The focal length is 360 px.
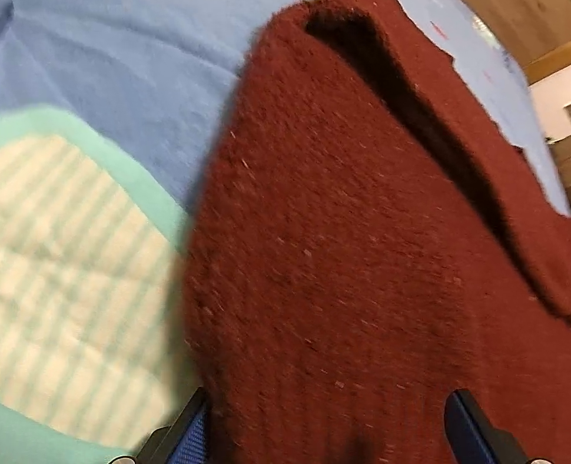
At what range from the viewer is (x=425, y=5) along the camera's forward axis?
752mm

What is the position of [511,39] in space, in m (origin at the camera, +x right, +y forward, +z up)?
(1.015, 1.325, 0.990)

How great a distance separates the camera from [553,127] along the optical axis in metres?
1.64

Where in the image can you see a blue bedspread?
(93, 18)

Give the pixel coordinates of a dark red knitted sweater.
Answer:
(359,229)

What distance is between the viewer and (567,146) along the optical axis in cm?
160.7

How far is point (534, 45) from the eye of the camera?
4.243 feet

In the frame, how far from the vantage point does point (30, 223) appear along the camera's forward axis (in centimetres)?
10.2

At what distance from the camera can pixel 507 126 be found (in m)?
0.72

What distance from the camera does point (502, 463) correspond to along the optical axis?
0.06m

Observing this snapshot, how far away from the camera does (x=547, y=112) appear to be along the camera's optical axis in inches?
62.62

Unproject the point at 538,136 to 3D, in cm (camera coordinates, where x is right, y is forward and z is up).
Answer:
(89.7, 106.6, 39.8)
